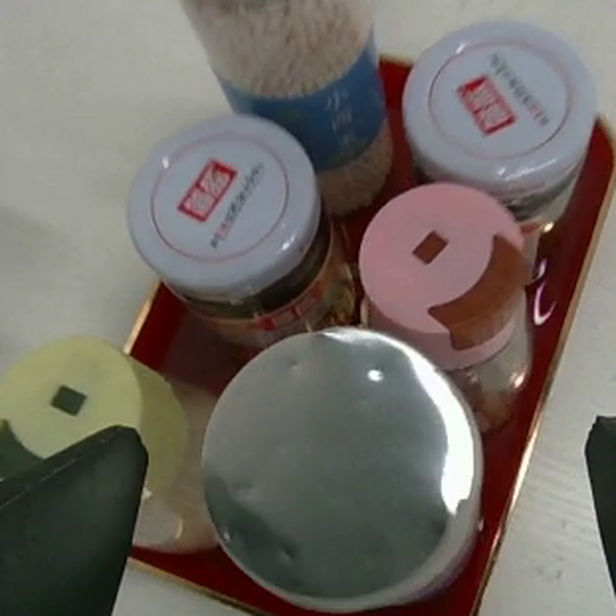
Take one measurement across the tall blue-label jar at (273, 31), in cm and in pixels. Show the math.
True size ≈ 5.6 cm
Opposite edges: (203, 44), (371, 14)
Size in pixels = √((371 - 203)² + (44 - 14)²) = 171 px
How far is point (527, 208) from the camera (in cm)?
25.8
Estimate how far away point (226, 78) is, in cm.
26.2
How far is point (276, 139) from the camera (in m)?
0.25
